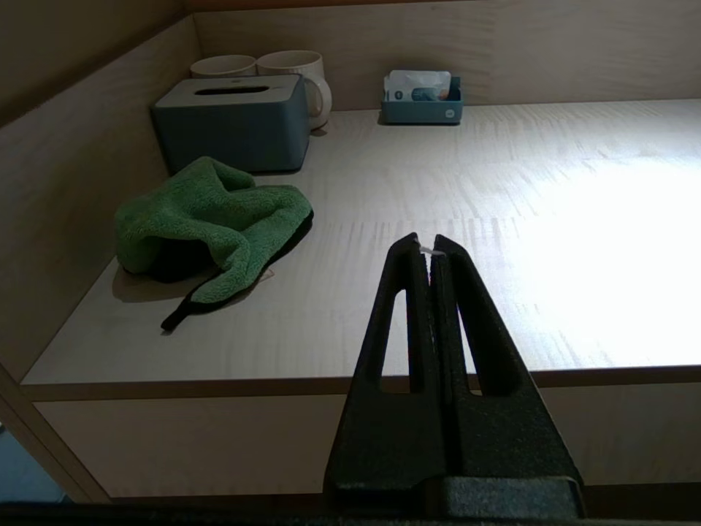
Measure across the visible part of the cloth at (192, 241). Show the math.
Actual size ≈ 14.8 cm
Edge pixels: (145, 273), (277, 185)
Size in the image = √((277 − 145)² + (273 − 185)²) = 159 px
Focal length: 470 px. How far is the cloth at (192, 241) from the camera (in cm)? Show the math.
Distance from the camera = focal length × actual size ÷ size in the image = 470 × 14.8 ÷ 159 = 43.7 cm
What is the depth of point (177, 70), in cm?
60.3
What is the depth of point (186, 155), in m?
0.562
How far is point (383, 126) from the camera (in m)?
0.699
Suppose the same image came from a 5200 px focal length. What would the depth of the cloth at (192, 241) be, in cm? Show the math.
Distance from the camera = focal length × actual size ÷ size in the image = 5200 × 14.8 ÷ 159 = 484.0 cm
